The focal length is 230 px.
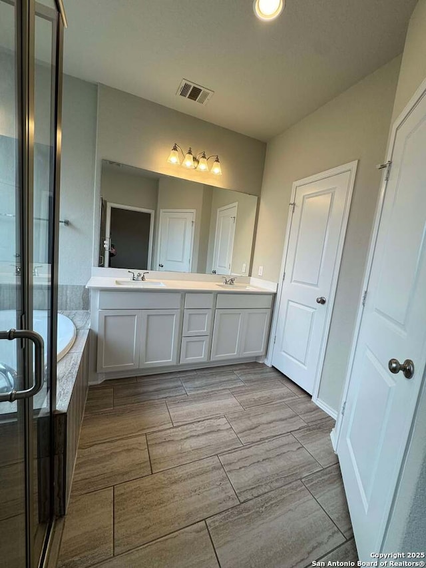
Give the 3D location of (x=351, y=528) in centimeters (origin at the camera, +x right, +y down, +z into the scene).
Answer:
(67, 118, 110)

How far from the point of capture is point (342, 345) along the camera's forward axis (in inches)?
73.6

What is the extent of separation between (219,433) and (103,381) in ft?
3.81

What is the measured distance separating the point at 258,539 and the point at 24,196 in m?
1.60

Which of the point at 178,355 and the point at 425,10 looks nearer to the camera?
the point at 425,10

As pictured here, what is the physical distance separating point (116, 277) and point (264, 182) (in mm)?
2146

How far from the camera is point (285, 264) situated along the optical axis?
8.23 feet

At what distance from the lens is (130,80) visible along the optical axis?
206 centimetres

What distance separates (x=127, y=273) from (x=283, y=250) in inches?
68.1

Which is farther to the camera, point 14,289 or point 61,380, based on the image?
point 61,380

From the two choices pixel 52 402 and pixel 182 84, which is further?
pixel 182 84

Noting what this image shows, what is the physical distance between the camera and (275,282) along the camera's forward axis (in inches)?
104

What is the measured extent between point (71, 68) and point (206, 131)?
4.31 ft

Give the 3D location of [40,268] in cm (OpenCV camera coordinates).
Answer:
(-60, -5, 79)

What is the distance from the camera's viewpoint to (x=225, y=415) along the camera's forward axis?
1781mm

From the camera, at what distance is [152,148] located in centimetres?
237

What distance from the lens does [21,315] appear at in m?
0.63

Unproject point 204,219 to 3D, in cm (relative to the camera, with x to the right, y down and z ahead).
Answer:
(-10, -78, 277)

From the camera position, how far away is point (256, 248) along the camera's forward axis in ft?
9.88

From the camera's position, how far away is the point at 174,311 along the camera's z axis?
2186 millimetres

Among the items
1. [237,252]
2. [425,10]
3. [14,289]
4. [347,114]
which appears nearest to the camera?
[14,289]

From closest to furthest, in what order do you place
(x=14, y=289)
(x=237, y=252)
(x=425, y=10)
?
(x=14, y=289), (x=425, y=10), (x=237, y=252)

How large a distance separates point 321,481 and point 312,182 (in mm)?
2324
